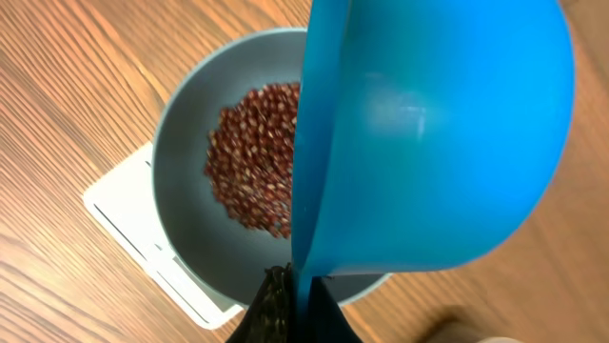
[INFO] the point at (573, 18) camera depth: 32.0 centimeters
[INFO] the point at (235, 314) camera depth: 28.0 centimeters
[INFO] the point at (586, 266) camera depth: 34.9 centimeters
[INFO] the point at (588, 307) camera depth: 35.4 centimeters
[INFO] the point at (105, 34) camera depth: 24.3 centimeters
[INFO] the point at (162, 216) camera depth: 16.7 centimeters
